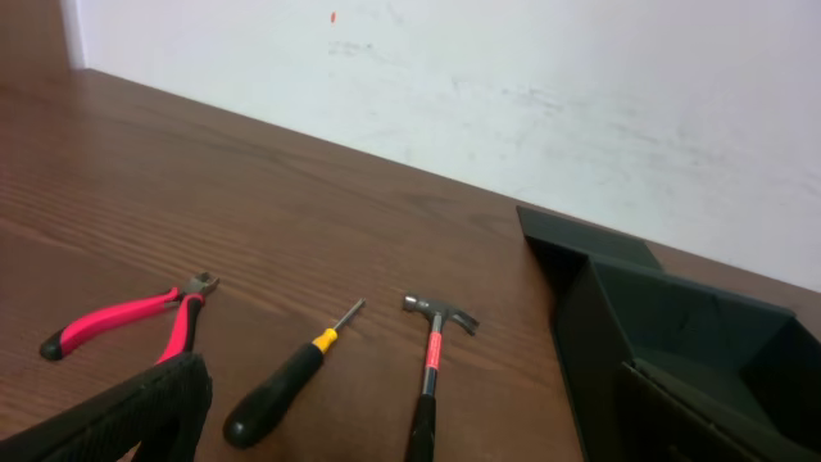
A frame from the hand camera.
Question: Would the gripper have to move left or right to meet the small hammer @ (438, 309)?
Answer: Should be right.

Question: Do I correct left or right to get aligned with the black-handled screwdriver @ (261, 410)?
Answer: Left, that's it.

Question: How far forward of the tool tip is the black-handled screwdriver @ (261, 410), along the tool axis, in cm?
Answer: 9.9 cm forward.

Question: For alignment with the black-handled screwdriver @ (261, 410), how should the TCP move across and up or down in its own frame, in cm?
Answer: Move 8.7 cm left and 12.6 cm down.

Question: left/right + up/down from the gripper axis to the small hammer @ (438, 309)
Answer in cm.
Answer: Move 2.2 cm right and 14.5 cm down.

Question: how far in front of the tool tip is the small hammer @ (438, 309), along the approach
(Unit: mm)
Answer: Around 221 mm to go.

